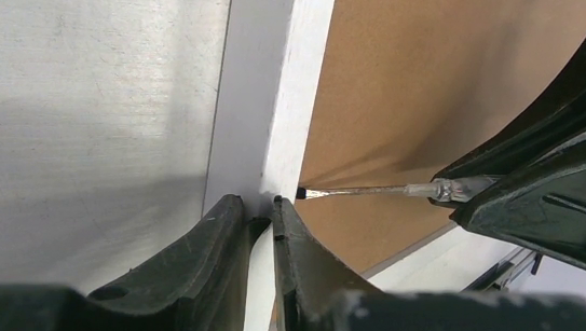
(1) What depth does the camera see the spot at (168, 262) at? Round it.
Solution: 4 inches from the camera.
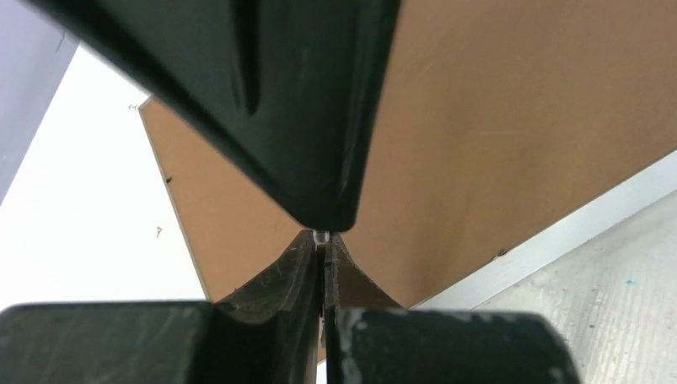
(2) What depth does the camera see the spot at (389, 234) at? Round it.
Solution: 10 inches from the camera.
